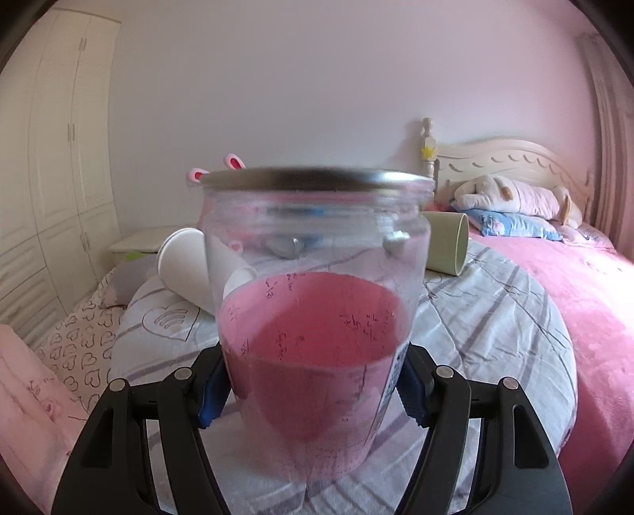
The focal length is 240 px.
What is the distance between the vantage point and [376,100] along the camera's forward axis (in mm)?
1066

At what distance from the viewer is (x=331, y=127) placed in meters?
1.17

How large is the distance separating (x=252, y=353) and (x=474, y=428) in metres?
0.14

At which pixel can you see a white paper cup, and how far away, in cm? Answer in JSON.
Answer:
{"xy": [186, 269], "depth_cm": 20.1}

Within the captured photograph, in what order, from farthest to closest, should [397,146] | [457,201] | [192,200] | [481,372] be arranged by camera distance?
1. [192,200]
2. [397,146]
3. [457,201]
4. [481,372]

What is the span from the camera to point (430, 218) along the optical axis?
0.891 feet

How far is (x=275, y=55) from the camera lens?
3.285 feet

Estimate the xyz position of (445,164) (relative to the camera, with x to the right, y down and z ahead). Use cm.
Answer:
(73.1, -52.6, 111.8)

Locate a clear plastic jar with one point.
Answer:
(317,301)

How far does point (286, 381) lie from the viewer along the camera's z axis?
2.40 inches

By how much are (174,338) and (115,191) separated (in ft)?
6.71

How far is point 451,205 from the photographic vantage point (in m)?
1.15

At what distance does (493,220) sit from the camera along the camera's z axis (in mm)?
874

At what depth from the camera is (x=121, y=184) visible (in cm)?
142.8

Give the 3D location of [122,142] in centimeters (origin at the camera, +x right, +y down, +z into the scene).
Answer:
(-144.8, -90.8, 128.6)

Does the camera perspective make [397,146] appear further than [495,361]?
Yes

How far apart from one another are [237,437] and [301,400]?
82mm

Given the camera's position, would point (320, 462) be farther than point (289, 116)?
No

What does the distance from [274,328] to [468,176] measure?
1471mm
